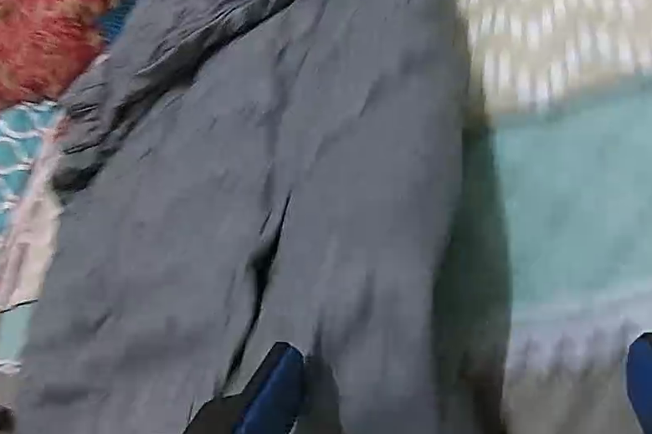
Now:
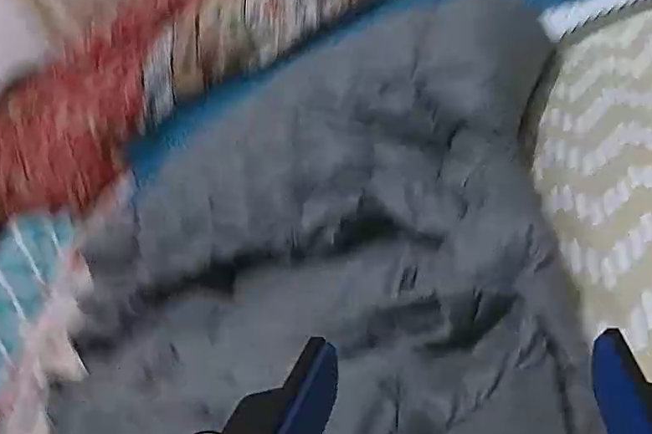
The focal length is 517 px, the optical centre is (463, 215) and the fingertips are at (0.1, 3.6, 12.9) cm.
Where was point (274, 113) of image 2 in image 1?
out of view
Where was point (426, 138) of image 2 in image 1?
out of view
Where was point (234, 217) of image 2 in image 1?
[197, 14]
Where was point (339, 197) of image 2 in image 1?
out of view
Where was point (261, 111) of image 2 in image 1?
out of view
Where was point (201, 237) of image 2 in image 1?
[168, 43]
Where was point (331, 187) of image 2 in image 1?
out of view
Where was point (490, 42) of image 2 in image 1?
out of view
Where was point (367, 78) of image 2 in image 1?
out of view
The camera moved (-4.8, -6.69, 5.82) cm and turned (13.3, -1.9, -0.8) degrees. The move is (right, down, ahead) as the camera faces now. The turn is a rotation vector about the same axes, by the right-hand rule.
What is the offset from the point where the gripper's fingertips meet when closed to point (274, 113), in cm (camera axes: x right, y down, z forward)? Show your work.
In image 1: out of view, so can't triangulate
Depth by eye: about 31.4 cm
Right of the camera: about -12.2 cm
Down from the camera: about -6.6 cm
From the fingertips = (right, down, depth) - fingertips = (-12.2, -6.6, 31.4) - (0.1, 3.6, 12.9) = (-12.3, -10.2, 18.5) cm
Between the fingers? no
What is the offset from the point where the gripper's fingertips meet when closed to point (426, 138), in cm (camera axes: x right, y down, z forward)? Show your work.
In image 1: out of view, so can't triangulate
Depth by eye: about 26.6 cm
Right of the camera = (x - centre x) * depth / focal length = (426 - 463) * 26.6 / 517 = -1.9 cm
Down from the camera = (y - centre y) * depth / focal length = (138 - 215) * 26.6 / 517 = -4.0 cm
From the fingertips = (right, down, depth) - fingertips = (-1.9, -4.0, 26.6) - (0.1, 3.6, 12.9) = (-2.0, -7.6, 13.7) cm
Between the fingers? no
